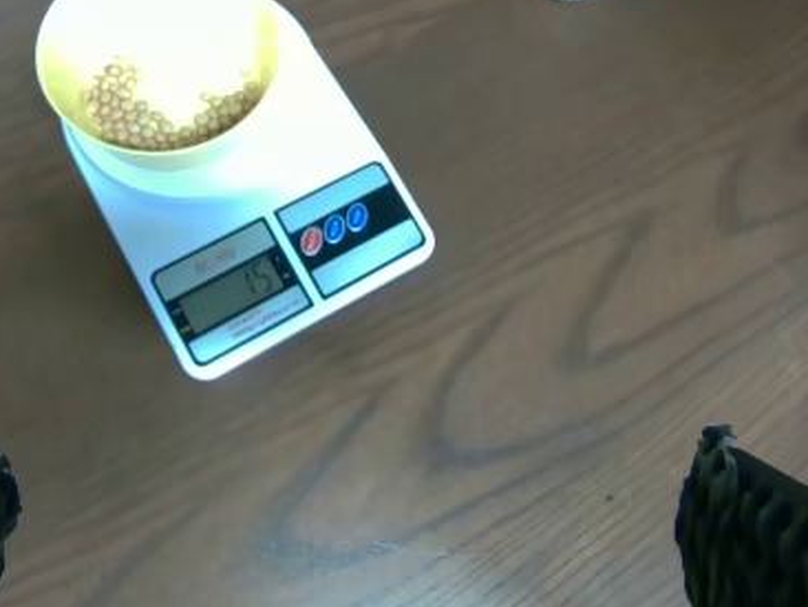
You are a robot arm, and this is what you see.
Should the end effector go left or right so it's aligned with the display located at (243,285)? Looks like left.
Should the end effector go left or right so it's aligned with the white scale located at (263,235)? Looks like left.
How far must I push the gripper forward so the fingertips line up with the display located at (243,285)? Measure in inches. Around 10.0 inches forward.
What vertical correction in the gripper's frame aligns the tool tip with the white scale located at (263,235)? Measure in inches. It's 3.8 inches down in the gripper's frame.
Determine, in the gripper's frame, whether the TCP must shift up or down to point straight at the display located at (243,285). Go down.
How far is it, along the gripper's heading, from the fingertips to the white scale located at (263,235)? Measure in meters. Close to 0.273 meters.
